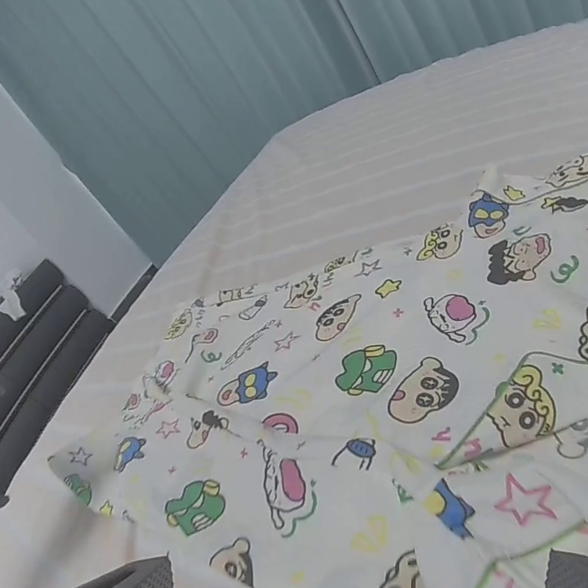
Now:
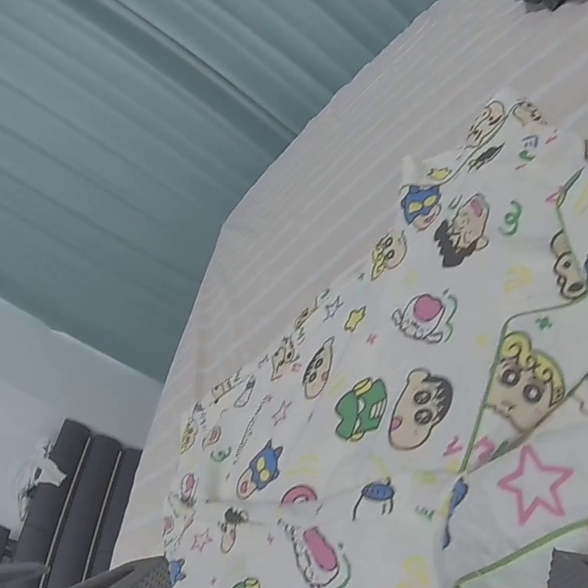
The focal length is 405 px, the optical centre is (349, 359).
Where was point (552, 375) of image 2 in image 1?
[548, 412]
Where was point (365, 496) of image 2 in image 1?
[348, 447]
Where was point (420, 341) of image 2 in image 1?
[442, 334]
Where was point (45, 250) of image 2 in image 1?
[91, 90]
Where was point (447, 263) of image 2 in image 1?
[492, 278]
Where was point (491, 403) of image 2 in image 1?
[491, 414]
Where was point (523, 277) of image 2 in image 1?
[553, 322]
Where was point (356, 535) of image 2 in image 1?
[330, 479]
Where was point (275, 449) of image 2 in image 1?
[270, 372]
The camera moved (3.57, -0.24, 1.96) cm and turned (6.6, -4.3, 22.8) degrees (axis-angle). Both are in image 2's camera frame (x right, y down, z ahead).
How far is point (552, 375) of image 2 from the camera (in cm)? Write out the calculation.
In image 1: (548, 412)
Lens distortion: too large to triangulate
Depth ~ 17.2 cm
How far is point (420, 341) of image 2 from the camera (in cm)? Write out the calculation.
In image 1: (442, 334)
Lens distortion: small
Without the rotation = (442, 334) rotated by (-6.6, 4.3, -22.8) degrees = (465, 339)
Shift in x = 465 - 420 = 45 px
Pixels from centre = 465 - 349 = 116 px
Depth = (focal length * move right - pixels from centre * move ahead) / shift = (405 * 3.57 - 116 * 1.96) / 45 = (1445.85 - 227.36) / 45 = 1218.49 / 45 = 27.1 cm
